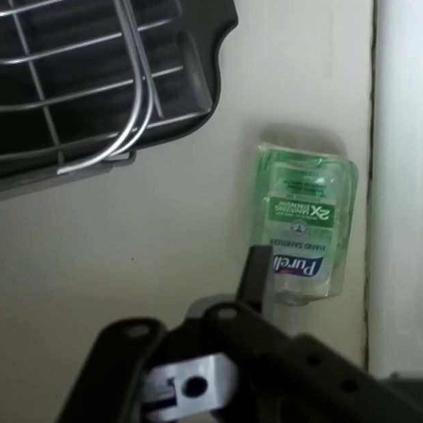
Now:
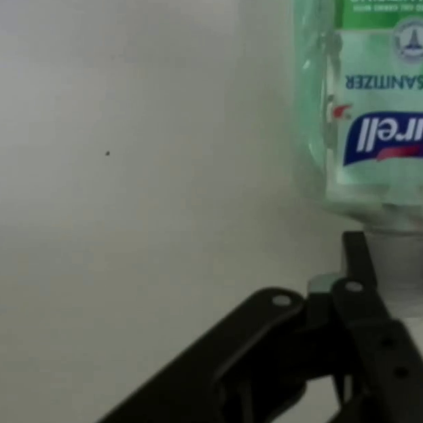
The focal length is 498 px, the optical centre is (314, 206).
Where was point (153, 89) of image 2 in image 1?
[156, 228]
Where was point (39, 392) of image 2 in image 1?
hidden
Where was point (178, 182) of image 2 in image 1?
[167, 274]
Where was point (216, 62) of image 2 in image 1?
[188, 217]
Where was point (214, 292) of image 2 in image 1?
hidden
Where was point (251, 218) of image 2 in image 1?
[204, 292]
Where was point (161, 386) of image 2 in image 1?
on the gripper
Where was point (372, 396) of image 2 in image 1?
on the gripper
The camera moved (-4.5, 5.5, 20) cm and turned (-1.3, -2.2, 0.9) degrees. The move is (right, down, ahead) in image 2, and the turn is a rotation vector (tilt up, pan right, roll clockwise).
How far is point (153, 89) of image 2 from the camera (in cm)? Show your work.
Same point in image 1: (156, 228)
Lens distortion: small
Without the rotation = (156, 228) rotated by (1.3, 2.2, -0.9) degrees = (177, 219)
Disparity in y = 219 − 89 = 130 px
Pixels from centre = 219 − 206 = 13 px
Depth = (focal length × move down − pixels from centre × move ahead) ÷ disparity = (498 × 5.5 − 13 × 20) ÷ 130 = (2739 − 260) ÷ 130 = 2479 ÷ 130 = 19.1 cm
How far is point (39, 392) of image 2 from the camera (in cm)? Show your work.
Same point in image 1: hidden, so can't triangulate
Depth ≈ 21.0 cm
